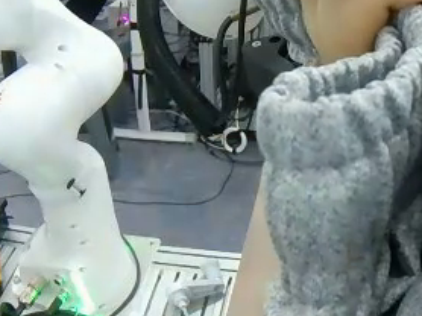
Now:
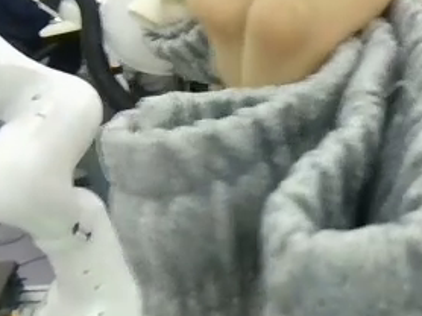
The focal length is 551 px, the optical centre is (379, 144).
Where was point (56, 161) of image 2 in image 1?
[67, 113]
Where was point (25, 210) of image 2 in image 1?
[26, 156]
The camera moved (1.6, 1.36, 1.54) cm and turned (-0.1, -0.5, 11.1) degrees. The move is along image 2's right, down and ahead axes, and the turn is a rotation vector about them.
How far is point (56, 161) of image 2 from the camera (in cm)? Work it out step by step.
Same point in image 1: (67, 113)
Lens distortion: too large to triangulate
Estimated depth ≈ 58.6 cm
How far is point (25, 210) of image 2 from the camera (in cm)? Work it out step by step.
Same point in image 1: (26, 156)
Lens distortion: too large to triangulate
Estimated depth ≈ 54.1 cm
